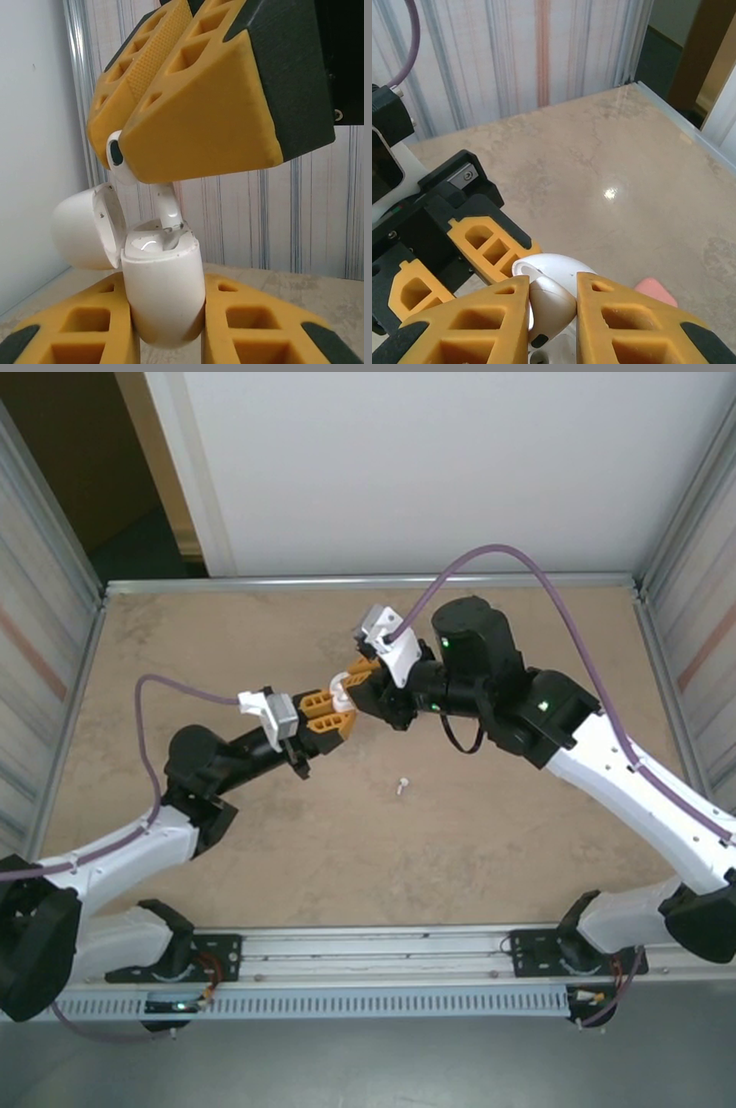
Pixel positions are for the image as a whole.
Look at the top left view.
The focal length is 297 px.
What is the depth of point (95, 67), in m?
0.83
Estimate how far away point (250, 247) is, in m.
0.76
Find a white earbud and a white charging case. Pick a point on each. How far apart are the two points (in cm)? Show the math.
White earbud: pixel (120, 168), depth ≈ 7.8 cm
White charging case: pixel (161, 297), depth ≈ 6.6 cm
Offset in the image plane ≈ 3.1 cm
Depth offset = 7.8 - 6.6 = 1.2 cm
Total distance = √(offset in the image plane² + depth offset²) = √(3.1² + 1.2²) = 3.3 cm
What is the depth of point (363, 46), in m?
0.09
